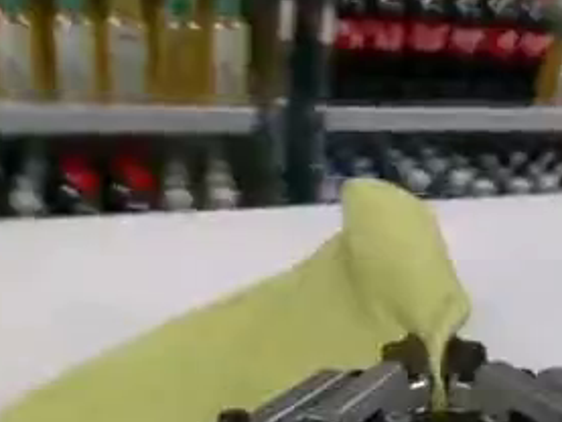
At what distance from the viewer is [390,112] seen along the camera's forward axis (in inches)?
43.06

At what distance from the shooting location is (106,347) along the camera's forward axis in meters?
0.406

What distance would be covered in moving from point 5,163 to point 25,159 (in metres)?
0.030

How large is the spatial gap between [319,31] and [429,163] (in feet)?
1.387

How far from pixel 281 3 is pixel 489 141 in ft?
2.195

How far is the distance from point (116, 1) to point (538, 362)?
79.8 cm

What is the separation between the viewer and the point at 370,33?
1.066m

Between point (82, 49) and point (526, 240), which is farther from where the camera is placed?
point (82, 49)

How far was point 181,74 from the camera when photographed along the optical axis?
40.98 inches

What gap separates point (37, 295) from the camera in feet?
1.487

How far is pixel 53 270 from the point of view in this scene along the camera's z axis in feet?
1.571

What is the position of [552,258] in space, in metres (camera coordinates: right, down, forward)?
(0.226, 0.040, 0.532)

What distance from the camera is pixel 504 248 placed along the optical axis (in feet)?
1.776

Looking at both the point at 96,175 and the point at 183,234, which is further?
the point at 96,175

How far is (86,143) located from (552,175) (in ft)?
2.763

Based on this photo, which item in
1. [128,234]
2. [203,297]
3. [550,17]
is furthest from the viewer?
[550,17]

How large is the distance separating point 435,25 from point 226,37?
0.345 meters

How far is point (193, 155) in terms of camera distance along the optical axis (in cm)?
125.2

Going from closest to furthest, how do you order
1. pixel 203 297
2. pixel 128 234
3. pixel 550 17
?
1. pixel 203 297
2. pixel 128 234
3. pixel 550 17

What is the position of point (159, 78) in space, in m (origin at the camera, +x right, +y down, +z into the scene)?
(-0.177, -0.200, 1.037)

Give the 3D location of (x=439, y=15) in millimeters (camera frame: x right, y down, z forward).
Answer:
(264, -327, 1080)

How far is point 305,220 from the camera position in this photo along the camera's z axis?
0.567 meters

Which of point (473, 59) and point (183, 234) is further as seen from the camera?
point (473, 59)
